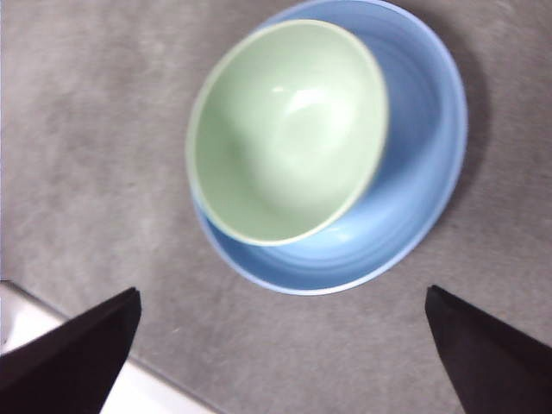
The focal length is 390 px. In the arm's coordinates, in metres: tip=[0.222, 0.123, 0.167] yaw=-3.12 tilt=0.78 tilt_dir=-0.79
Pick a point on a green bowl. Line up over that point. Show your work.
Green bowl: at (290, 118)
Where the gripper would land: (414, 288)
Gap right in the image ≈ -0.081 m
Gap up in the image ≈ 0.123 m
Image right, in the arm's axes = (cos(yaw), sin(yaw)) = (cos(-3.12), sin(-3.12)) = (-1.000, -0.022)
Image up, in the arm's axes = (-sin(yaw), cos(yaw)) = (0.022, -1.000)
Move = gap right × image right + gap up × image up = -0.081 × (-1.000, -0.022) + 0.123 × (0.022, -1.000) = (0.084, -0.121) m
New position = tip + move = (0.222, 0.123) + (0.084, -0.121) = (0.306, 0.002) m
Length of the move = √(0.084² + (-0.121)²) = 0.147 m
Lined up before the move (within 0.02 m)? 0.147 ≥ 0.02, so no
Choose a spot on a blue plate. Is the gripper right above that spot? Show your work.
Blue plate: at (407, 197)
Where the gripper would land: (414, 288)
Gap right in the image ≈ 0.000 m
Gap up in the image ≈ 0.056 m
Image right, in the arm's axes = (cos(yaw), sin(yaw)) = (cos(-3.12), sin(-3.12)) = (-1.000, -0.022)
Image up, in the arm's axes = (-sin(yaw), cos(yaw)) = (0.022, -1.000)
Move = gap right × image right + gap up × image up = 0.000 × (-1.000, -0.022) + 0.056 × (0.022, -1.000) = (0.001, -0.056) m
New position = tip + move = (0.222, 0.123) + (0.001, -0.056) = (0.223, 0.067) m
Length of the move = √(0.001² + (-0.056)²) = 0.056 m
Lined up (within 0.02 m)? 0.056 ≥ 0.02, so no
